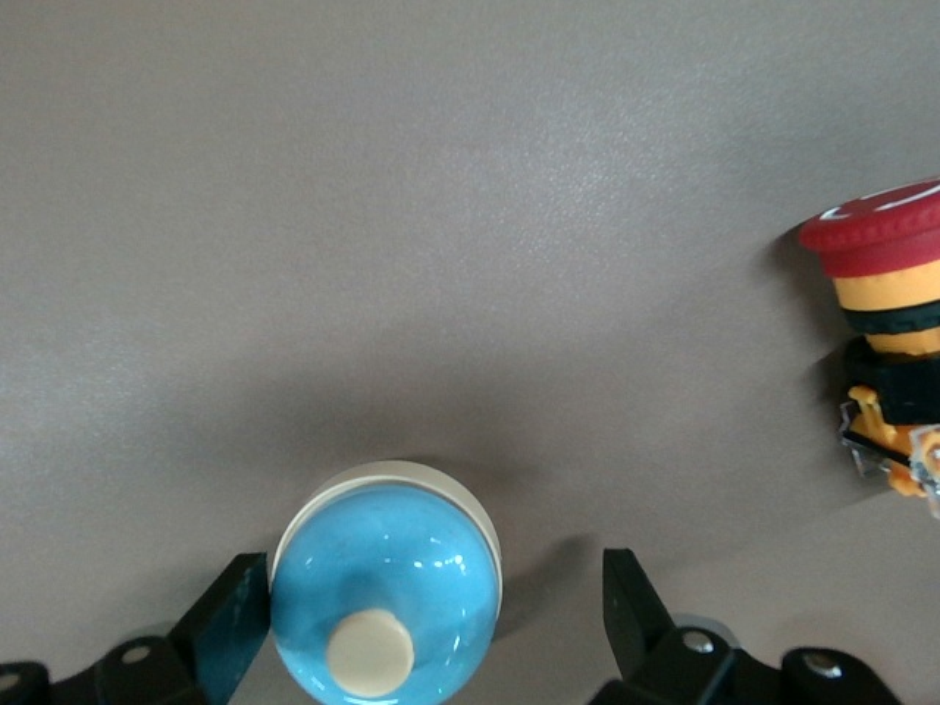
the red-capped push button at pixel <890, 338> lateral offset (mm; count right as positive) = +108
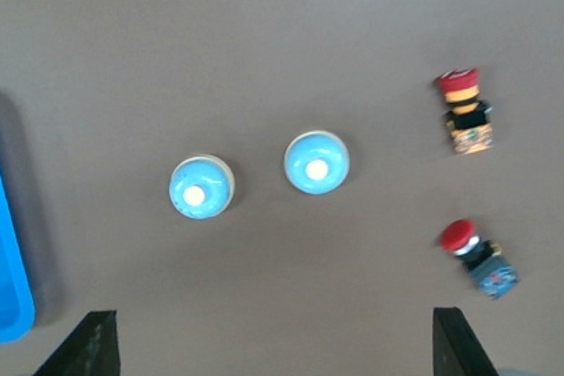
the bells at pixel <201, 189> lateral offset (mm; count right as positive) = -90
